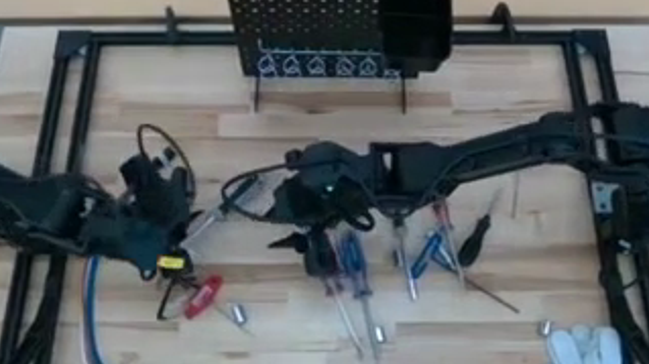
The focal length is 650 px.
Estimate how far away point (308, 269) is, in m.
0.85
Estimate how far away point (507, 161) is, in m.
0.73
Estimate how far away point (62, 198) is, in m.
0.80
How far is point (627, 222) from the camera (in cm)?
89.1
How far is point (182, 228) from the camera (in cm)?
93.4
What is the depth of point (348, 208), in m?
0.85
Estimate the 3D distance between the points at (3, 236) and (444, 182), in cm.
61.3
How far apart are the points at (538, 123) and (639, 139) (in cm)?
10.5
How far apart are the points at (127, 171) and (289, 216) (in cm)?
27.3
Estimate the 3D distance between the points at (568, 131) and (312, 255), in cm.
35.8
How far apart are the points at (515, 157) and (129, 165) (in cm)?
53.9
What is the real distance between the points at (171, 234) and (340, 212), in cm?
24.8
